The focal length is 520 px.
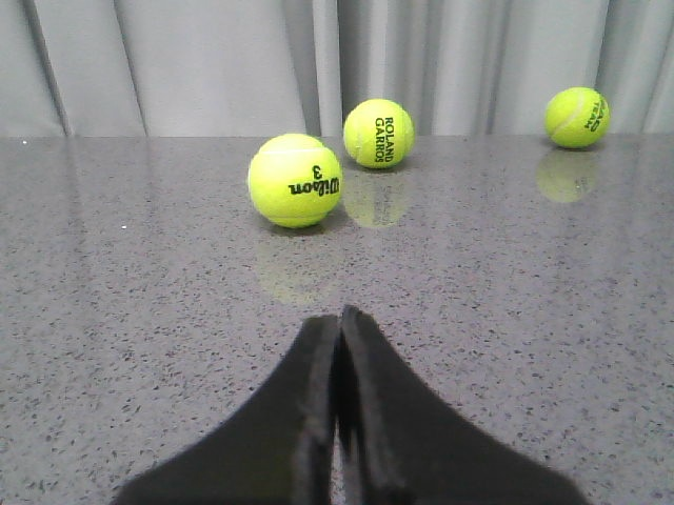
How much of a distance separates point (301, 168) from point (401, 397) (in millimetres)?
277

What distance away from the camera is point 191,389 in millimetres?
227

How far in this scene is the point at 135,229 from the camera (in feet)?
1.27

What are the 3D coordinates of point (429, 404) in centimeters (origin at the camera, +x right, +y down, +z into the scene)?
(1.4, 2.7, 7.9)

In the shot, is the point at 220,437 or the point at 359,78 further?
the point at 359,78

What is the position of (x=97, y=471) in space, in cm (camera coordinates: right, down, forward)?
(-8.7, 8.8, 18.8)

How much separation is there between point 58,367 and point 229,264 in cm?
11.7

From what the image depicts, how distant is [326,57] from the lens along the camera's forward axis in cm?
60.4

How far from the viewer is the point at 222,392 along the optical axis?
0.22 metres

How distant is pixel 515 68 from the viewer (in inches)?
24.76

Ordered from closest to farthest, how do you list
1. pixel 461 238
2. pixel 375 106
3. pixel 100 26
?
pixel 461 238 → pixel 375 106 → pixel 100 26

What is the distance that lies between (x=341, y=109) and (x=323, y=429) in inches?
23.22

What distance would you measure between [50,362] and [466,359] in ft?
0.64

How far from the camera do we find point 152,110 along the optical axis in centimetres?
63.5

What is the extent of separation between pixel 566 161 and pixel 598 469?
409 mm

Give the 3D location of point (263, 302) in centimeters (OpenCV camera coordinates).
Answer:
(-4.2, 4.1, 29.1)

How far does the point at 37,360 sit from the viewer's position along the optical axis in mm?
247

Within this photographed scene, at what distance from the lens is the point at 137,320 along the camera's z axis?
27.6cm

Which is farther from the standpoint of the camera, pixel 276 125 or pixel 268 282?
pixel 276 125

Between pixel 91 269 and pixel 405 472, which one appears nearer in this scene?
pixel 405 472

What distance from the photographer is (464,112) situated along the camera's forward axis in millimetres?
636

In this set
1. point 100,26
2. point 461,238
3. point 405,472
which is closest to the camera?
point 405,472

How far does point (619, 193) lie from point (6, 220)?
50.1cm
